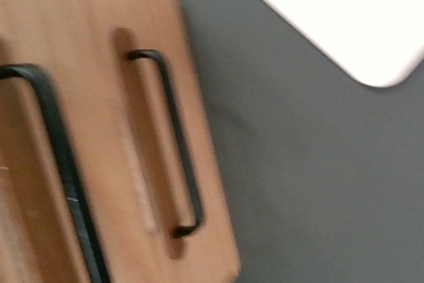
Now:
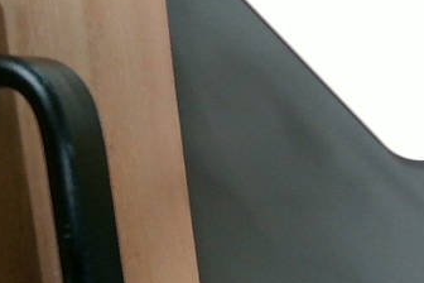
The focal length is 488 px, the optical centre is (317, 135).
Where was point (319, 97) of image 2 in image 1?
[306, 47]
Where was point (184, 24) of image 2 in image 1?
[201, 1]
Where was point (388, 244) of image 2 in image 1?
[362, 147]
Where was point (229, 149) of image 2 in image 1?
[243, 91]
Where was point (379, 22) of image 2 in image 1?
out of view
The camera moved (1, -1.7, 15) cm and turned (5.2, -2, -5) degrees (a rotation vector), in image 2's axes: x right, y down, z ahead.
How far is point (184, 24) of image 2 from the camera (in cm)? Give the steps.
Same point in image 1: (201, 1)
Lens distortion: small
Corrected for the turn = (201, 1) rotated by (-5.2, 2, 5) degrees = (231, 40)
Parallax in x = 231 - 184 = 47 px
Pixels from centre = 231 - 317 = -86 px
Depth = (focal length × move right - pixels from centre × move ahead) / parallax = (488 × 1 - (-86) × 15) / 47 = (488 - (-1290)) / 47 = 1778 / 47 = 37.8 cm
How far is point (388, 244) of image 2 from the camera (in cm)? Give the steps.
Same point in image 1: (362, 147)
Lens distortion: small
Corrected for the turn = (362, 147) rotated by (-5.2, 2, 5) degrees = (376, 196)
Parallax in y = 196 - 244 = -48 px
Pixels from centre = 196 - 135 = 61 px
Depth = (focal length × move down - pixels from centre × move ahead) / parallax = (488 × (-1.7) - 61 × 15) / (-48) = (-829.6 - 915) / (-48) = -1744.6 / (-48) = 36.3 cm
